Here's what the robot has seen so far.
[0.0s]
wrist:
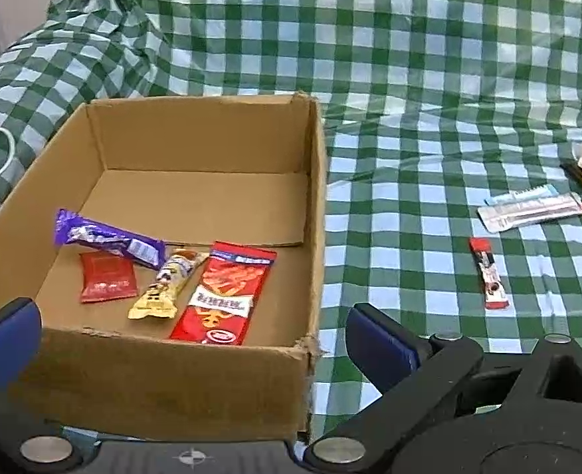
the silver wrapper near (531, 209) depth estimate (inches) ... 21.7
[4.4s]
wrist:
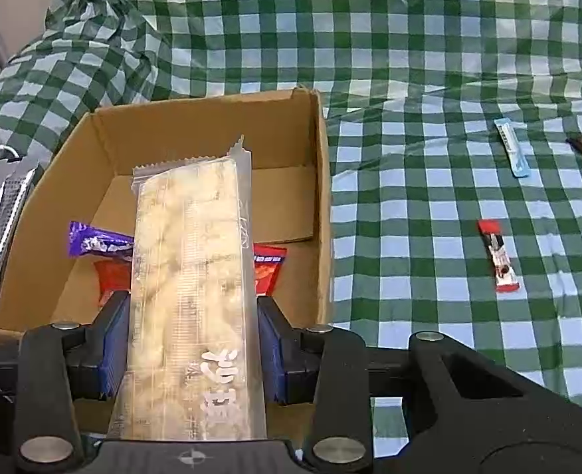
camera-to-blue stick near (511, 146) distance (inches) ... 23.6
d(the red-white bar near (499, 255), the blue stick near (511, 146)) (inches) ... 7.6
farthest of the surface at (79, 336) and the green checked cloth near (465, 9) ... green checked cloth near (465, 9)
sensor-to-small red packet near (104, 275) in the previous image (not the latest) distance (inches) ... 17.7
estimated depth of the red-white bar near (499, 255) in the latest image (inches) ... 19.0
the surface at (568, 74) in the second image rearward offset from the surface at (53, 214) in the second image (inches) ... 7.8
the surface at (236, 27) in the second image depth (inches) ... 29.6
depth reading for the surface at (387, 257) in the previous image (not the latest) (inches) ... 20.5
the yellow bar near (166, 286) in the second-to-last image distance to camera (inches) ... 16.2
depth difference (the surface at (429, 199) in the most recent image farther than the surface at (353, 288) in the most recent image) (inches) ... 3.1
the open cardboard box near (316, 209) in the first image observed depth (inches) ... 15.4
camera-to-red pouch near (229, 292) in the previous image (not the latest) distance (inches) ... 17.1
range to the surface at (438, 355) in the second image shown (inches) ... 3.6
